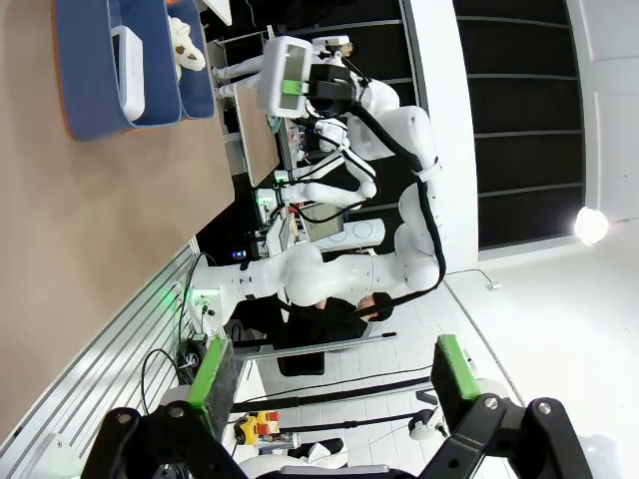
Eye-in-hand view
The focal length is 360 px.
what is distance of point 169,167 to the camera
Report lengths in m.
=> 0.68 m.
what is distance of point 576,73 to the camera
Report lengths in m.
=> 3.42 m.
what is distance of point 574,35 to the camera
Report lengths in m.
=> 3.19 m.
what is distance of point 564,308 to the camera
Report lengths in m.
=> 3.00 m.
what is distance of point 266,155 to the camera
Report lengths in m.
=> 2.71 m.
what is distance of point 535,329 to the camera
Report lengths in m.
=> 2.90 m.
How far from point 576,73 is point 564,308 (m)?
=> 3.00 m.
